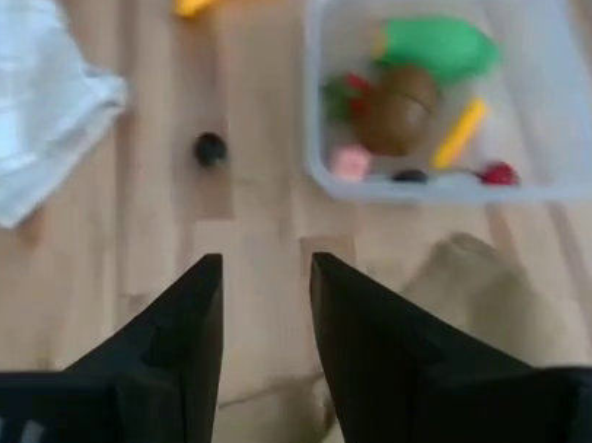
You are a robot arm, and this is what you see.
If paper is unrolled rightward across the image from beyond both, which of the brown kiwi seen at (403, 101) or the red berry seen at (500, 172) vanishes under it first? the brown kiwi
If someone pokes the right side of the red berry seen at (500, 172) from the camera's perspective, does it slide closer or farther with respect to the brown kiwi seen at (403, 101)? closer
